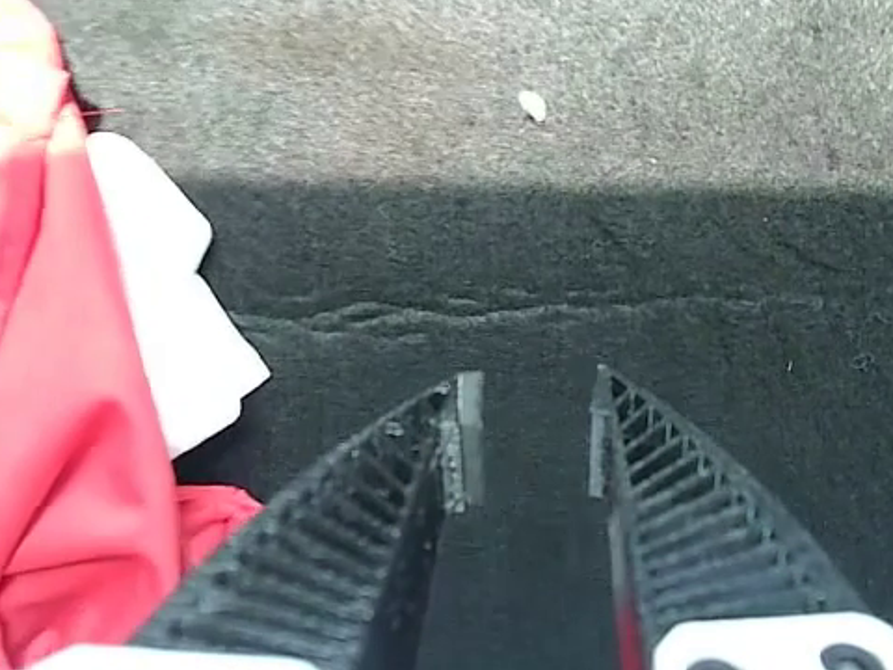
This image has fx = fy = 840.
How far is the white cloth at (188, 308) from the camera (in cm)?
25.4
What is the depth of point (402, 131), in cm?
26.2
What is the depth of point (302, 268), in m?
0.27
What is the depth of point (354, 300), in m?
0.27
